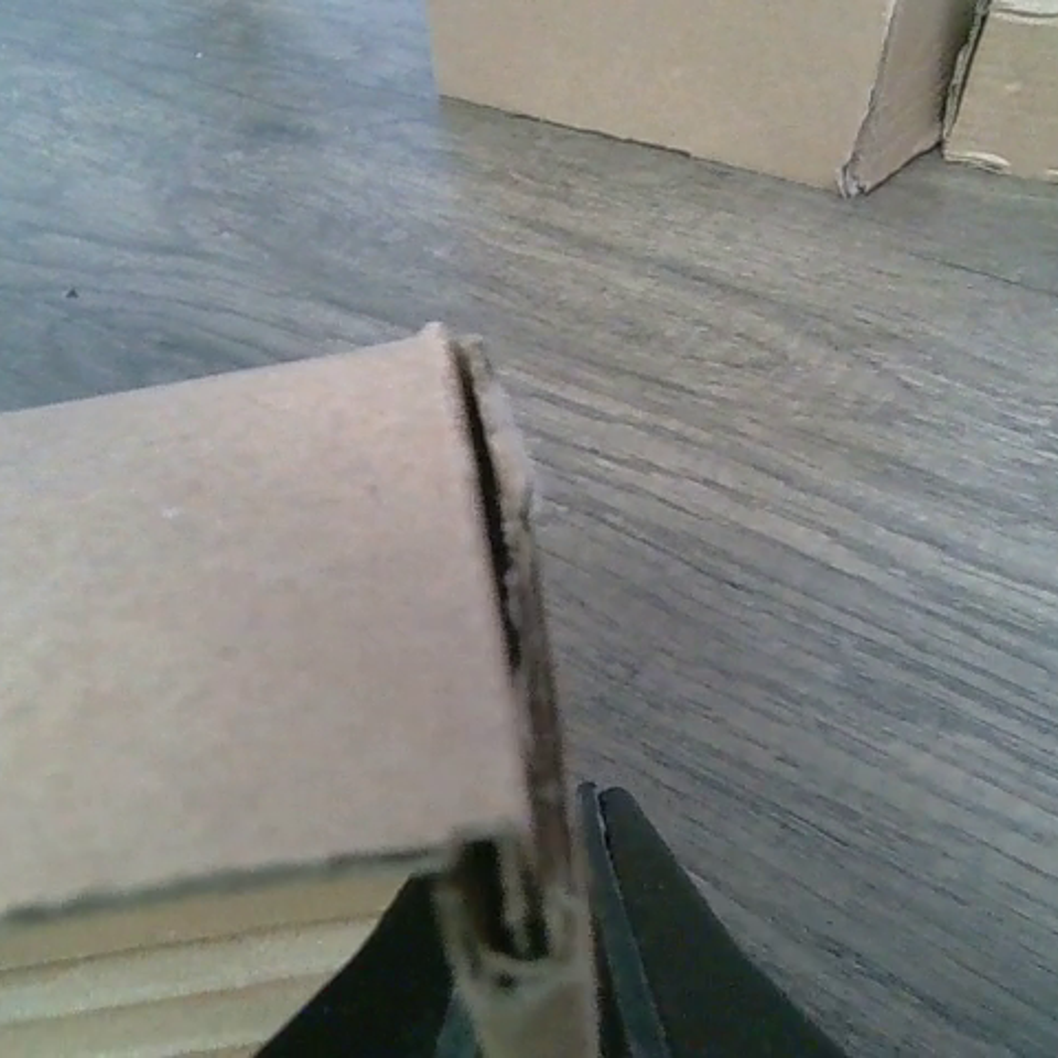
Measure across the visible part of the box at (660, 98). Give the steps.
True size ~ 18.2 cm
Edges: (457, 98), (944, 98)
Apparent size = 944 - 457 = 487 px
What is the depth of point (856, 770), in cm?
14.7
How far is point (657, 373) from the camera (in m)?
0.223
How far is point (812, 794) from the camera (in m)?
0.144
